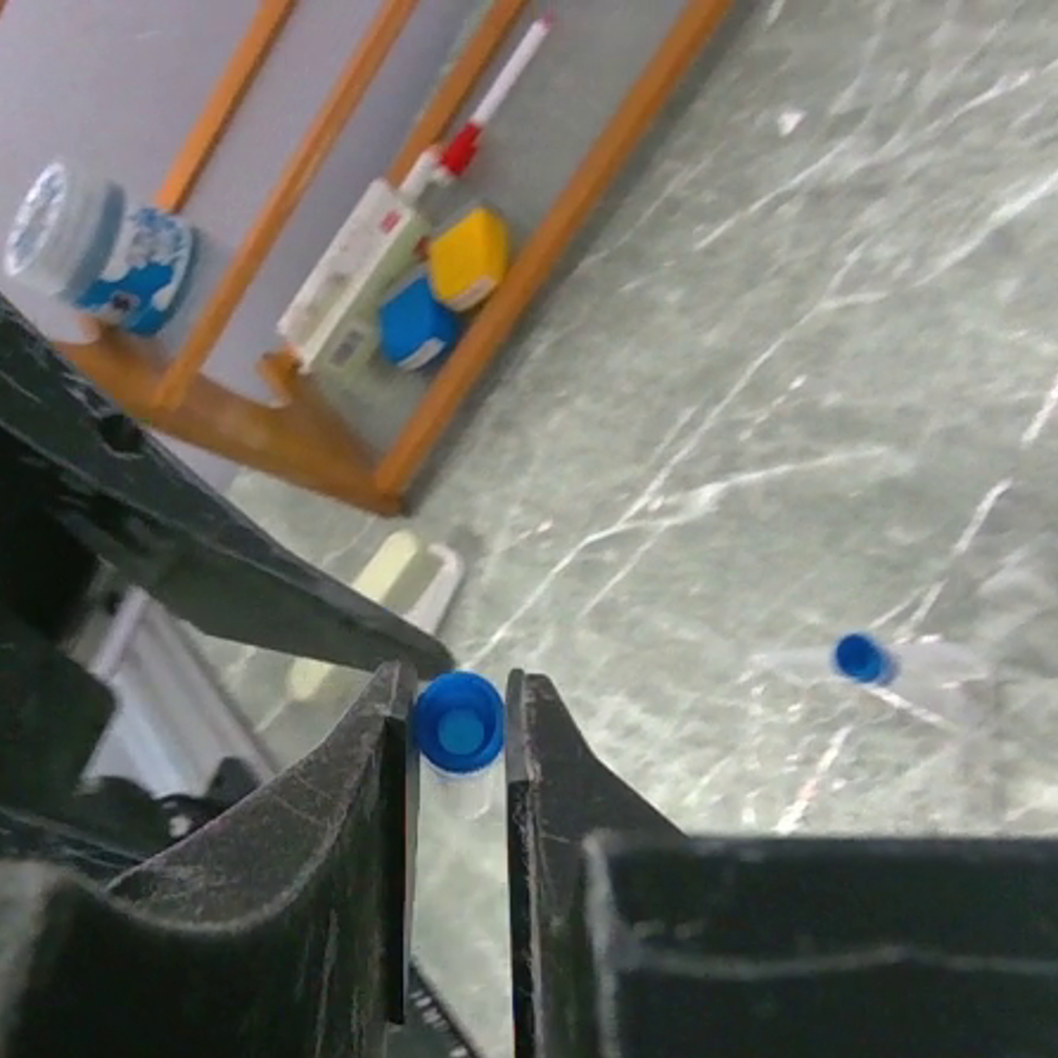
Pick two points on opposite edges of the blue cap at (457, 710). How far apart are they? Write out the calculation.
Actual size ≈ 1.3 cm
Endpoints: (457, 672), (457, 774)
Size in pixels = 774 − 672 = 102 px
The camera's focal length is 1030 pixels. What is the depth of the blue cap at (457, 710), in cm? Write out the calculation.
Depth = focal length × actual size / size in pixels = 1030 × 1.3 / 102 = 13.1 cm
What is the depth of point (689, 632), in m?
0.44
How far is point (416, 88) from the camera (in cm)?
67.4
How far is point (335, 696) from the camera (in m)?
0.53
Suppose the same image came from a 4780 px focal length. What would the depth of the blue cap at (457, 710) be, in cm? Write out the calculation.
Depth = focal length × actual size / size in pixels = 4780 × 1.3 / 102 = 60.9 cm
